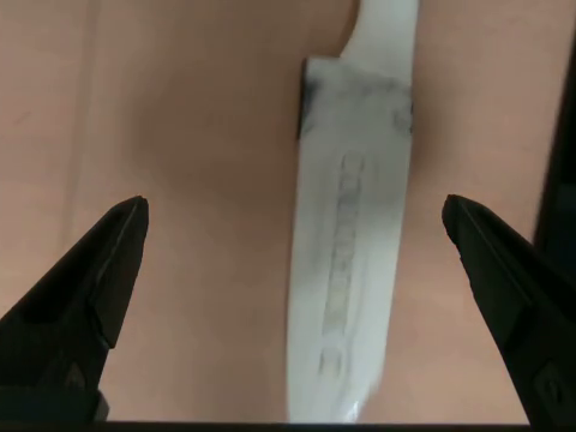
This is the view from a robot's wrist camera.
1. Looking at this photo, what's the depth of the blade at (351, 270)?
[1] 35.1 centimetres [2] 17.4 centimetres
2
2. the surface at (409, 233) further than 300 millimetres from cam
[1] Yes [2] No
2
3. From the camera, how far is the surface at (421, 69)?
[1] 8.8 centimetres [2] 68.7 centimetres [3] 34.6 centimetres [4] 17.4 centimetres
4
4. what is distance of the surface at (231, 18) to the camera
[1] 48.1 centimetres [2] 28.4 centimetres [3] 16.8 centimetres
3
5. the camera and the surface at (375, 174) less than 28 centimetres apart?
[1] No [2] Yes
2
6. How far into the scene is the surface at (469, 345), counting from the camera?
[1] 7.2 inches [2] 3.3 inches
1
